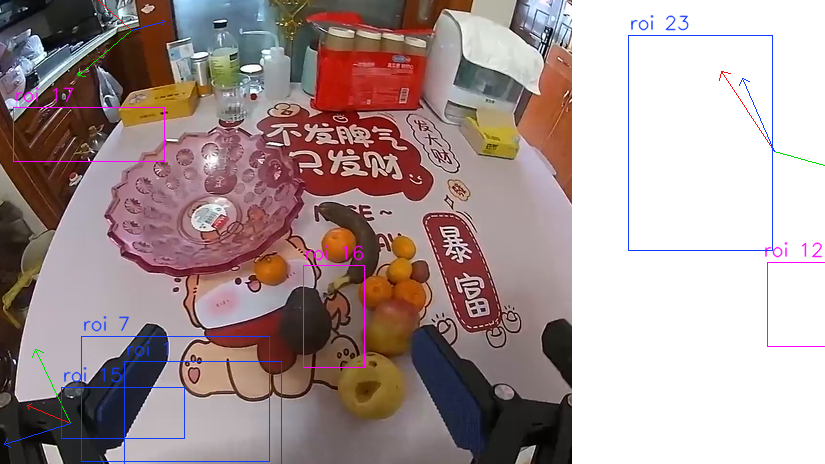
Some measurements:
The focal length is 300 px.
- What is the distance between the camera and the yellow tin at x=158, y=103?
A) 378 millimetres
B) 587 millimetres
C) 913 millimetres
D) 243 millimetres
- B) 587 millimetres
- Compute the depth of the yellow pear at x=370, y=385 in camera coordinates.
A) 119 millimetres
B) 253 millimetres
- B) 253 millimetres
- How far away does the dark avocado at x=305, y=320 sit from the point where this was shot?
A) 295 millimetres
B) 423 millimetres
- A) 295 millimetres
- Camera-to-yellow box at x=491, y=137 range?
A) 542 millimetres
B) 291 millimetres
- A) 542 millimetres
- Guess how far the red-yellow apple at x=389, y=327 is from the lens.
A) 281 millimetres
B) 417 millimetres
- A) 281 millimetres
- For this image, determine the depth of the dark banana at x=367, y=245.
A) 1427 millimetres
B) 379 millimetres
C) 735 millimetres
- B) 379 millimetres
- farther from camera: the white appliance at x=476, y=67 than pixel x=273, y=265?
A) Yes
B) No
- A) Yes
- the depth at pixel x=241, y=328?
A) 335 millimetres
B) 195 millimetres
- A) 335 millimetres
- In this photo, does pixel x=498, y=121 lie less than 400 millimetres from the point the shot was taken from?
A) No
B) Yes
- A) No
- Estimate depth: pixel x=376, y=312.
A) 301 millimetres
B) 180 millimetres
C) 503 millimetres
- A) 301 millimetres
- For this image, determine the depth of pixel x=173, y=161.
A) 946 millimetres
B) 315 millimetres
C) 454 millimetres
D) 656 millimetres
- C) 454 millimetres
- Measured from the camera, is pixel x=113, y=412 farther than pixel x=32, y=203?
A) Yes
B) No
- B) No
